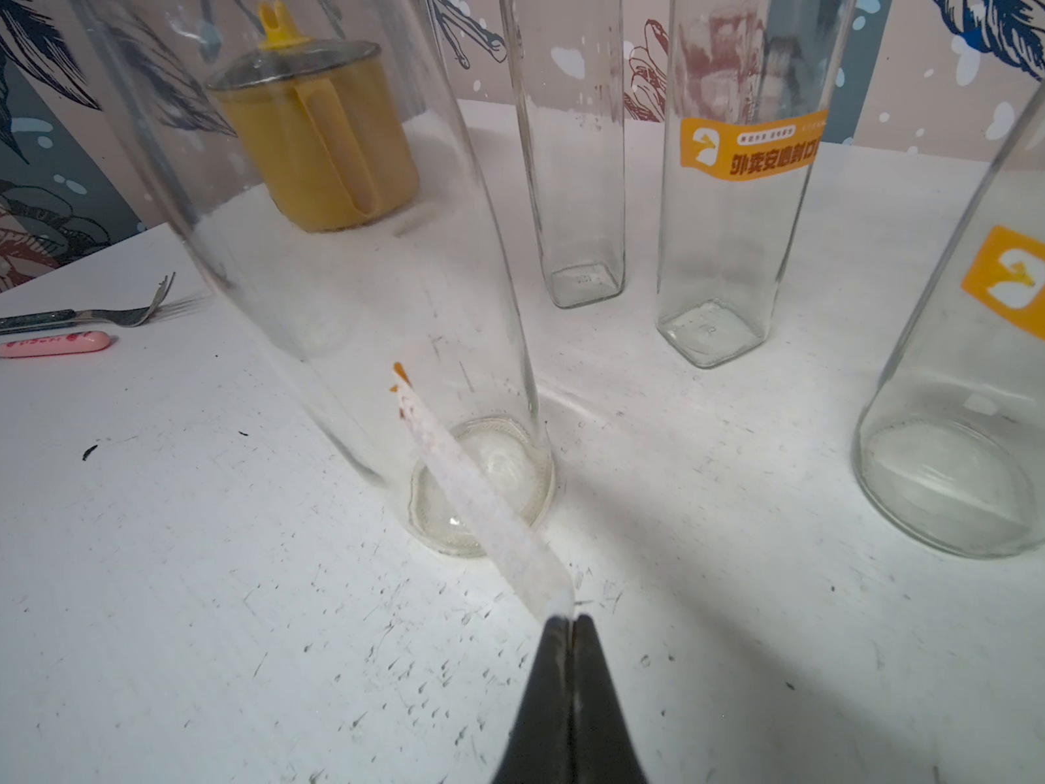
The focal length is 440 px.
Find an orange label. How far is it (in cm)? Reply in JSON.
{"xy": [735, 153], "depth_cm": 17.7}
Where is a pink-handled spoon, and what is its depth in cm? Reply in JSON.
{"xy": [82, 341], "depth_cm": 33.0}
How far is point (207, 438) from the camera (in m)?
0.262
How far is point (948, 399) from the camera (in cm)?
14.7
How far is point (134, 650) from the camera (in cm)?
18.5
